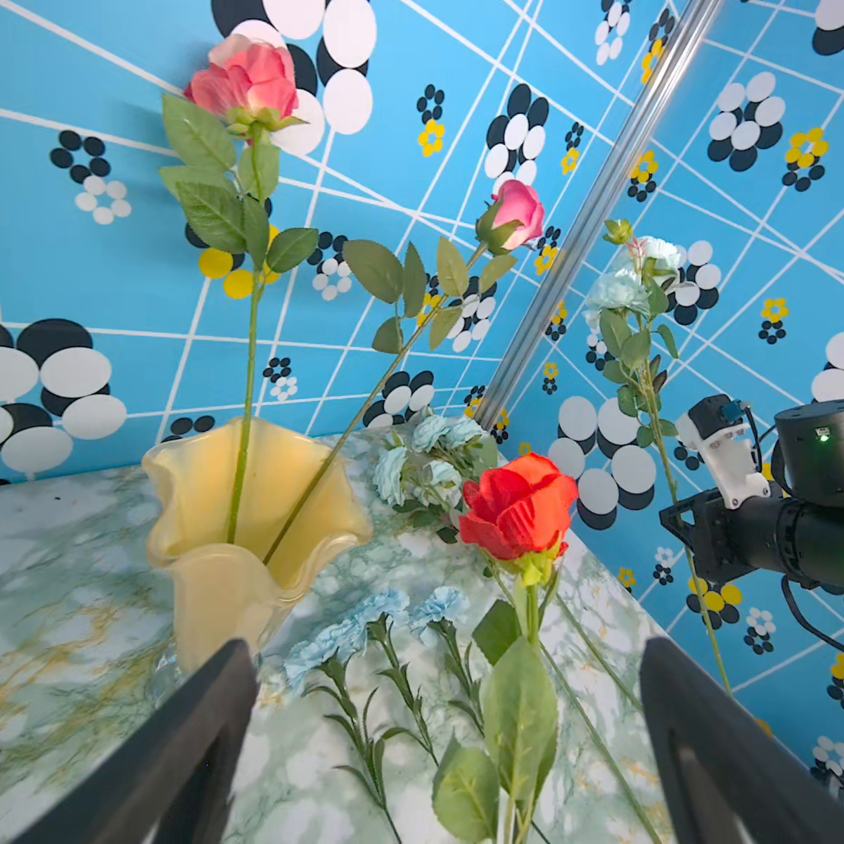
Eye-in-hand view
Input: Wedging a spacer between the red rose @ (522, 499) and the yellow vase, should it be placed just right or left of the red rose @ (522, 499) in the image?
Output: Left
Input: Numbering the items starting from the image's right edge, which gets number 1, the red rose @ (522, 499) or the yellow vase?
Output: The red rose
